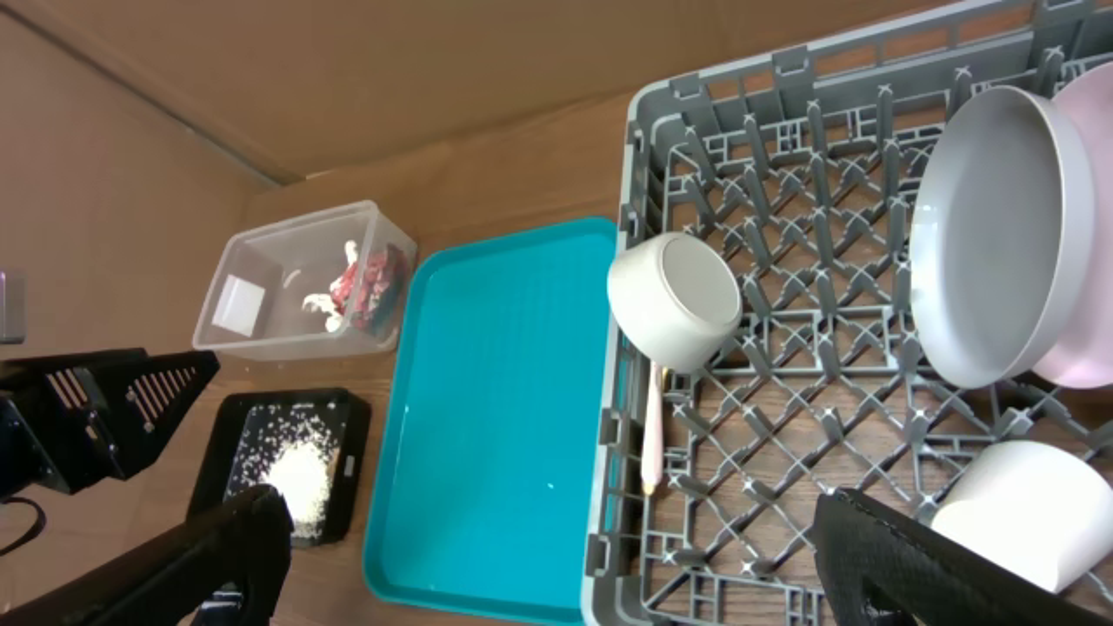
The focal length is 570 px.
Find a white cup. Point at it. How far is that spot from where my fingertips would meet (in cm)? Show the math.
Where the fingertips would meet: at (550, 517), depth ≈ 9.5 cm
White cup: at (673, 294), depth ≈ 42.9 cm
Ahead = object depth − fingertip depth = 42.9 − 9.5 = 33.4 cm
Right of the fingertips ≈ 9.3 cm
Down from the fingertips ≈ -4.6 cm
Distance = √(ahead² + right² + down²) = √(33.4² + 9.3² + (-4.6)²) = 35.0 cm
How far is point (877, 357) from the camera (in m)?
0.453
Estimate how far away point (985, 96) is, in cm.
34.4
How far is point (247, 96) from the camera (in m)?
0.859
